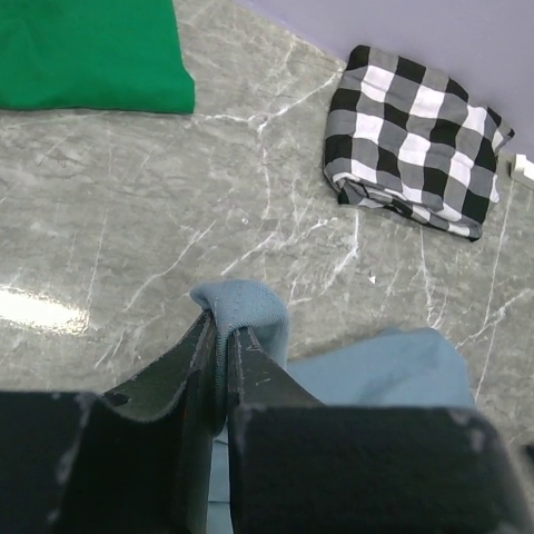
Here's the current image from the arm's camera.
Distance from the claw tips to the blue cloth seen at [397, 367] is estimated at 0.367 m.
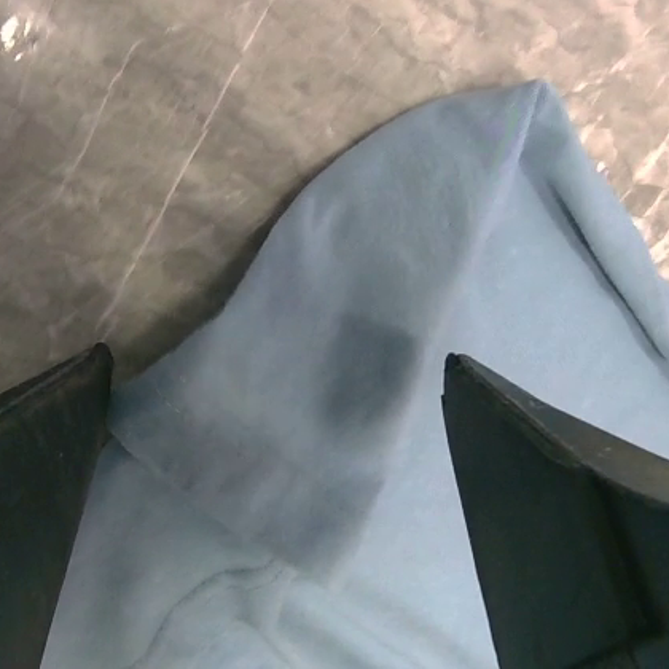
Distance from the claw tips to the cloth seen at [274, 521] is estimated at 0.056 m.
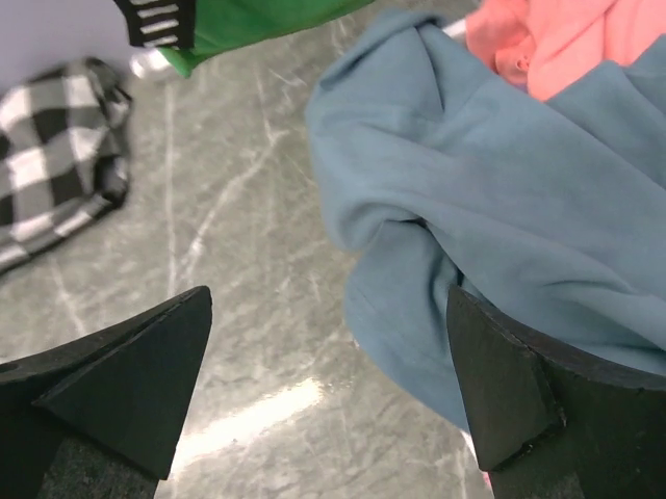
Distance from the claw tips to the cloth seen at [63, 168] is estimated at 0.411 m.
